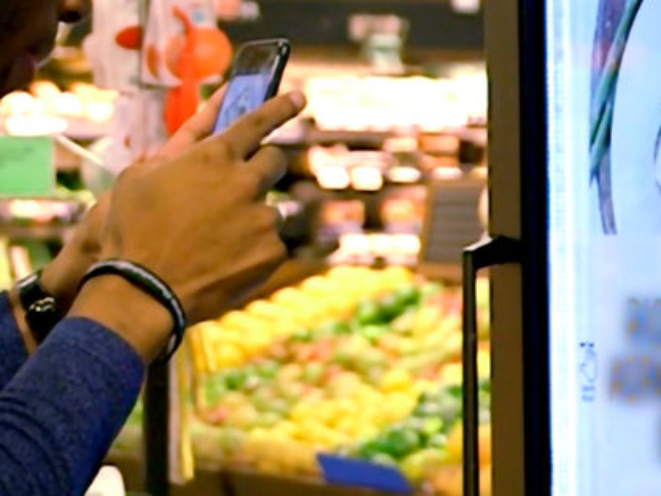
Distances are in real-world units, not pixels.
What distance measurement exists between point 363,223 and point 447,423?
767 cm

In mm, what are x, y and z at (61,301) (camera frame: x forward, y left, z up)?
(2045, 248, -49)

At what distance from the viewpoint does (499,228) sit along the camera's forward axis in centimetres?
229

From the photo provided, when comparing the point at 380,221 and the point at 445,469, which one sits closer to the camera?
the point at 445,469

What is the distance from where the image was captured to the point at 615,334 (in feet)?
7.38

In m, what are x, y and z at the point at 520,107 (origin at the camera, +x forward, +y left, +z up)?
(2.26, -0.19, 0.14)

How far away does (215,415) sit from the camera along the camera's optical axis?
679 cm

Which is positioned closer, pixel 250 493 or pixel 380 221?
pixel 250 493

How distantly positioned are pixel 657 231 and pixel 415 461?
11.4 feet

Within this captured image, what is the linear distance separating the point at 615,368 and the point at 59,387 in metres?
0.81

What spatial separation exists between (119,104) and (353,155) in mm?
8299

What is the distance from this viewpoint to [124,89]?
531 centimetres

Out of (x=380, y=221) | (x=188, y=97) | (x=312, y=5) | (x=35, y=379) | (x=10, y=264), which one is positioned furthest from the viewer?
(x=380, y=221)

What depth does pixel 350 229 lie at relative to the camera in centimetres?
1343

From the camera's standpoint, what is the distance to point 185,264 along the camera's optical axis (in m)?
1.69

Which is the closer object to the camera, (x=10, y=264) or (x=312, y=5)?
(x=10, y=264)

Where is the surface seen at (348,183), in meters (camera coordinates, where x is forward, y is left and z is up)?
(13.45, -0.11, 0.39)

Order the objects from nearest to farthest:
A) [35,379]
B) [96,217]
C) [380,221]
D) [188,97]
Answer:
[35,379]
[96,217]
[188,97]
[380,221]

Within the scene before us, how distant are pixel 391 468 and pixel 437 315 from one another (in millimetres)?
1472

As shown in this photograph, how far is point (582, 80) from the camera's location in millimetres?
2264

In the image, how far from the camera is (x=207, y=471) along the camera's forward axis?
6.32 m

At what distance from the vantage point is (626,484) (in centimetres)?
224

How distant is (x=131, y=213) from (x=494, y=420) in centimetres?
70
